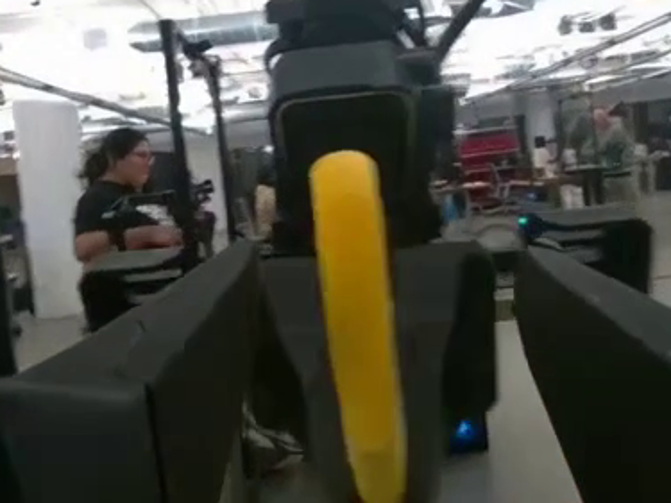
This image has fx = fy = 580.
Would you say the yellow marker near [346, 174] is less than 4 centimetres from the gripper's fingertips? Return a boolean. true
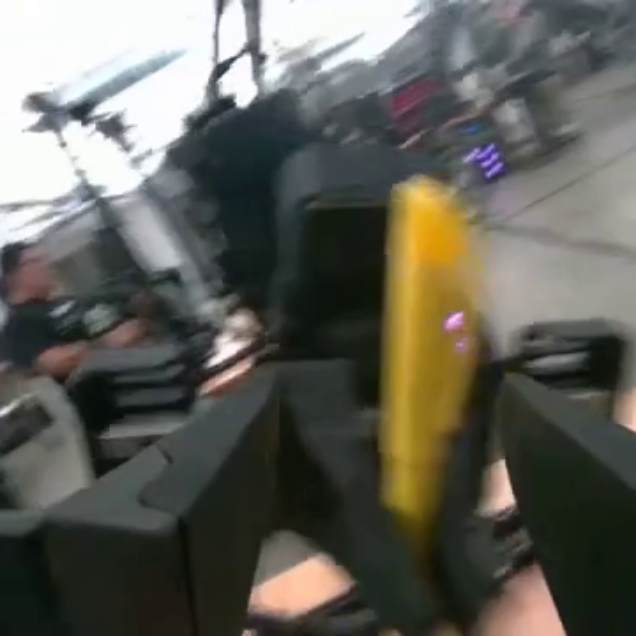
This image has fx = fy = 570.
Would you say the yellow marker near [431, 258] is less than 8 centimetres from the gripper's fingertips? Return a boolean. true
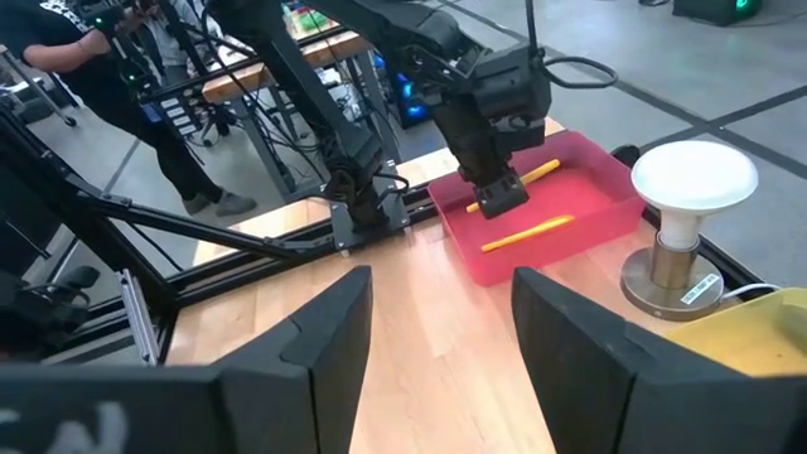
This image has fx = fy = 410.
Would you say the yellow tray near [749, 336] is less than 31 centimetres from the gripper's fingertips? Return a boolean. false
